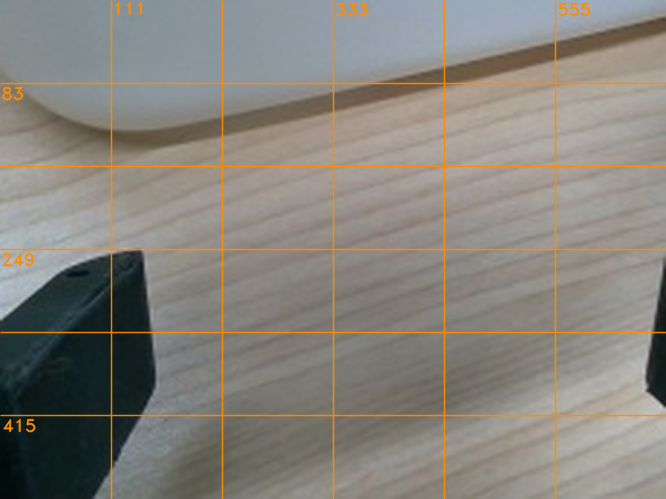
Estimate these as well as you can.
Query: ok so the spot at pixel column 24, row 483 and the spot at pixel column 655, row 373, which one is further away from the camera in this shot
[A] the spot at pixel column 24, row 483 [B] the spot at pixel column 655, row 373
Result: [B]
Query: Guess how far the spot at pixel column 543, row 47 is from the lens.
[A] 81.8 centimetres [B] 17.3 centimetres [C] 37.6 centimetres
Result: [B]
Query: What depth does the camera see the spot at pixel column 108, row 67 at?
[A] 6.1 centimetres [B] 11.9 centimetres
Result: [B]
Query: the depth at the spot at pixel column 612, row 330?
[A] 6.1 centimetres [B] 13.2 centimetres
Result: [B]
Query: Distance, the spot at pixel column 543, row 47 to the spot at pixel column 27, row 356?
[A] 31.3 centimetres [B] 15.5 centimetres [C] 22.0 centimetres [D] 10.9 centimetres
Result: [B]
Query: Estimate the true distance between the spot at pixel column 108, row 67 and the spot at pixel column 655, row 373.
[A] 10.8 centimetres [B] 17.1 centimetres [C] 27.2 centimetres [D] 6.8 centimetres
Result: [A]
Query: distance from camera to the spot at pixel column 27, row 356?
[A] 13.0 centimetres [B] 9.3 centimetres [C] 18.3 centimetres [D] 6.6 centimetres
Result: [D]
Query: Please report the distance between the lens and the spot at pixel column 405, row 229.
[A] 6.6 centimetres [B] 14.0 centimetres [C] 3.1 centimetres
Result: [B]
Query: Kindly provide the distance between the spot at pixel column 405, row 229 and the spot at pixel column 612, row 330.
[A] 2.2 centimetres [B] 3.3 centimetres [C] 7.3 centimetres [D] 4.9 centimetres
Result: [D]
